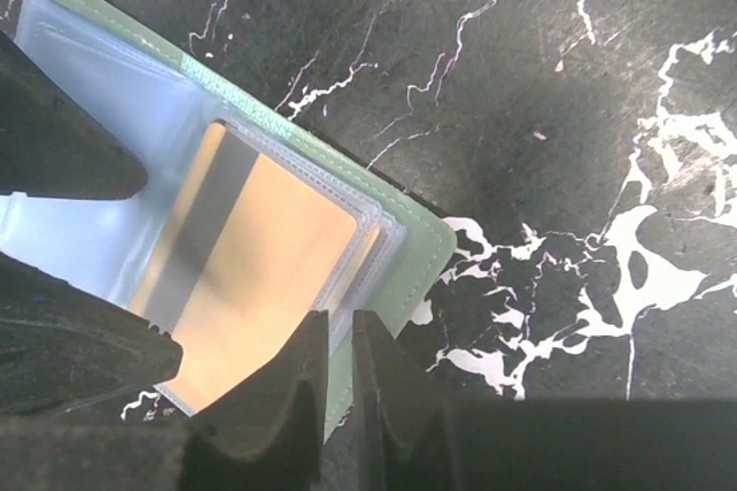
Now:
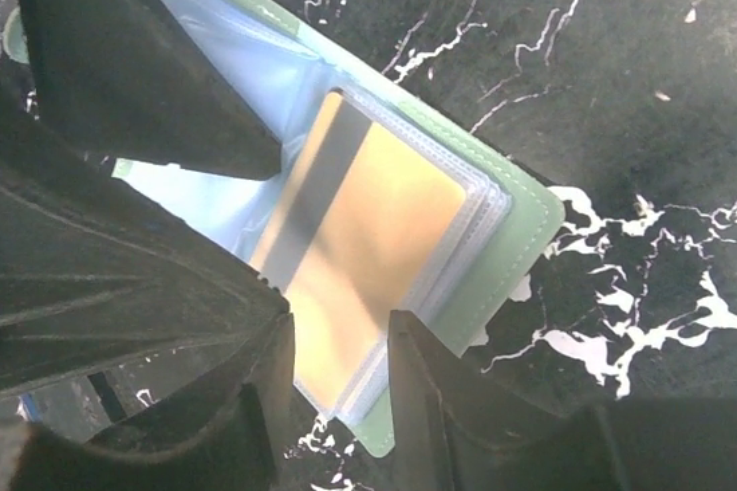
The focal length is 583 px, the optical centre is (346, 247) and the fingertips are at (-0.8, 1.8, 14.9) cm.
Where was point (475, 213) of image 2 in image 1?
[372, 243]
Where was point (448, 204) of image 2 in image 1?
[340, 234]
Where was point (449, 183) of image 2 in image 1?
[341, 213]
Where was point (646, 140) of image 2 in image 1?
[528, 174]
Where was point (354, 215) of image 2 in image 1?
[244, 246]
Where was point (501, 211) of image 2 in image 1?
[398, 240]
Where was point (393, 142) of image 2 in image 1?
[281, 174]
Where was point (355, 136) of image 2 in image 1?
[242, 167]
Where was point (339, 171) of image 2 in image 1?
[226, 202]
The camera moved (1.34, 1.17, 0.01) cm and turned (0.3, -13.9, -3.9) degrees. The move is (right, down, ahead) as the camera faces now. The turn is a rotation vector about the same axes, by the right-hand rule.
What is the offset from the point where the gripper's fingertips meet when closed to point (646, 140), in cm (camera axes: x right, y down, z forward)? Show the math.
In image 1: (528, 174)
Lens distortion: small
With the camera's turn undone = (528, 174) rotated by (-0.3, 13.9, 3.9) degrees = (705, 188)
Parallax in x = 705 − 646 = 59 px
Pixels from centre = 705 − 346 = 359 px
Depth = (focal length × move right − pixels from centre × move ahead) ÷ parallax = (583 × 1.34 − 359 × 0.01) ÷ 59 = (781.22 − 3.59) ÷ 59 = 777.63 ÷ 59 = 13.2 cm
Right of the camera = (x − centre x) × depth ÷ focal length = (646 − 346) × 13.2 ÷ 583 = 6.8 cm
Down from the camera = (y − centre y) × depth ÷ focal length = (140 − 247) × 13.2 ÷ 583 = -2.4 cm
Offset = (right, down, depth) − fingertips = (6.8, -2.4, 13.2) − (-0.8, 1.8, 14.9) = (7.6, -4.2, -1.7) cm
Between the fingers? no
